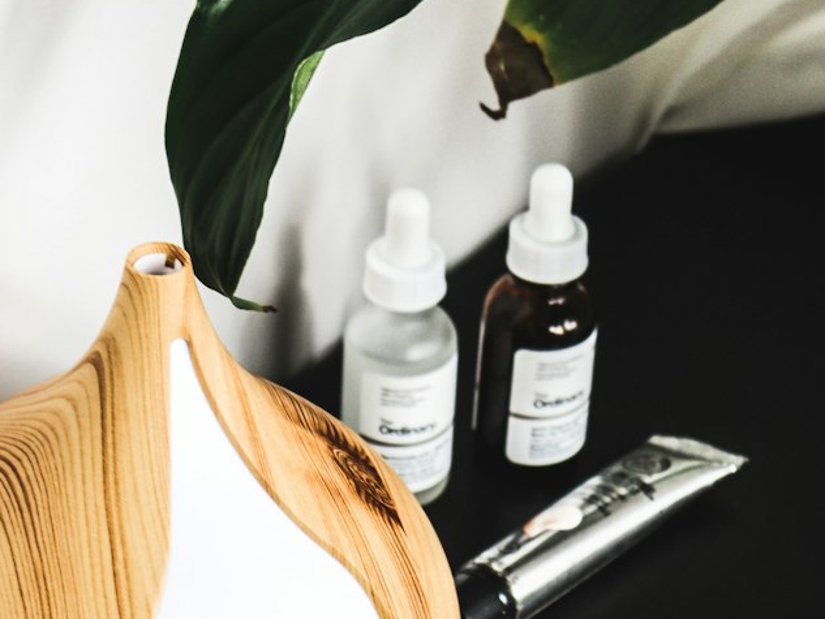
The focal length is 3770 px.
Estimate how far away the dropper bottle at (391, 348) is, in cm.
107.7
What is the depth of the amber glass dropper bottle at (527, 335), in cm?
108.8
